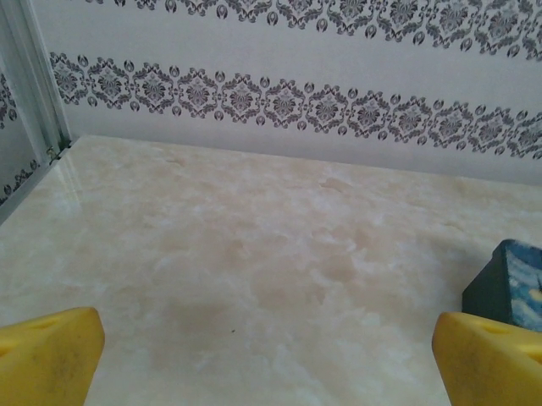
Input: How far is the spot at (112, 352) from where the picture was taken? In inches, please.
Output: 10.1
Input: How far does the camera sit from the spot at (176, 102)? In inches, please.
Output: 18.2
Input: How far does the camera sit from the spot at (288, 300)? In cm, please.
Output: 31.0
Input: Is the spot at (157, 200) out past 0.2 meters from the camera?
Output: Yes.
